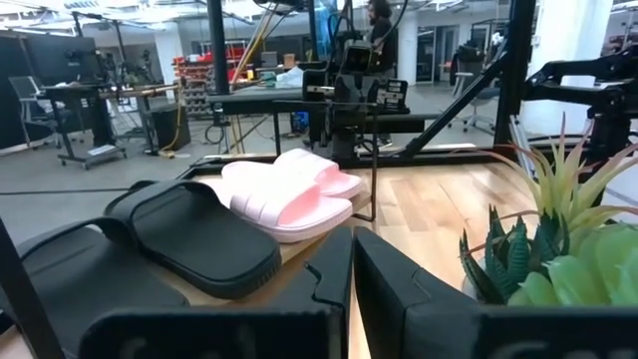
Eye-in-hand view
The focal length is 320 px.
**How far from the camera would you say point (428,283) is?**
Approx. 66 millimetres.

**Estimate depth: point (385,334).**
Approx. 69 millimetres.

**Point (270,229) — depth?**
Approx. 373 millimetres.

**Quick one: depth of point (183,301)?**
Approx. 297 millimetres.

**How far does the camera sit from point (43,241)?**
Approx. 315 millimetres.

